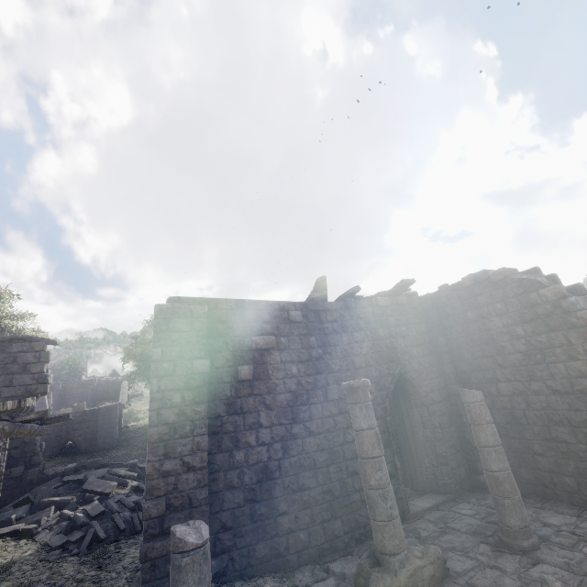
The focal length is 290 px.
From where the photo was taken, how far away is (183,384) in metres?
7.20

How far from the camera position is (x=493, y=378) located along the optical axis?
974 centimetres

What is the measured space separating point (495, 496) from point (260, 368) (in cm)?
641

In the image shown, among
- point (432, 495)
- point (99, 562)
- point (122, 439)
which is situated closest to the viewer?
point (99, 562)

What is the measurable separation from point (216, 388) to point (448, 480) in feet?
26.7

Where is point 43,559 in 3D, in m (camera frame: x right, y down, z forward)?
(-6.53, 6.96, 7.67)

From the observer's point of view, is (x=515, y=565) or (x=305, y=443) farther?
(x=305, y=443)

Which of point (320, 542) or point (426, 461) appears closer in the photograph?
point (320, 542)

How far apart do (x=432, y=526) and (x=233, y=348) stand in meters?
7.25

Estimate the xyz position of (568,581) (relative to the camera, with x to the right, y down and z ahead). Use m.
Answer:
(4.92, 5.17, 5.26)

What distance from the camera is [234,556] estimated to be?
6.77 meters

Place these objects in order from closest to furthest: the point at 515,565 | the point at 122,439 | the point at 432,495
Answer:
the point at 515,565 < the point at 432,495 < the point at 122,439

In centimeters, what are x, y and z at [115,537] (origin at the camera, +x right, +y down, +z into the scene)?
(-537, 735, 883)

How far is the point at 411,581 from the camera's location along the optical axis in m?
5.03

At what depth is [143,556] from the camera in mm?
5922

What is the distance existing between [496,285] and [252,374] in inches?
330

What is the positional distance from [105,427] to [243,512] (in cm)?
2192

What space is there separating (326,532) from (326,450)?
6.17ft

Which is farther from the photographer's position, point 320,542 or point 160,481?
point 320,542

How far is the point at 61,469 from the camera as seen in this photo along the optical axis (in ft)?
58.6

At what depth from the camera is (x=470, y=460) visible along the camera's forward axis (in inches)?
394

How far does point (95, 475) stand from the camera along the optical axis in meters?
12.8

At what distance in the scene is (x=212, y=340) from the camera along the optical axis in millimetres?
8180
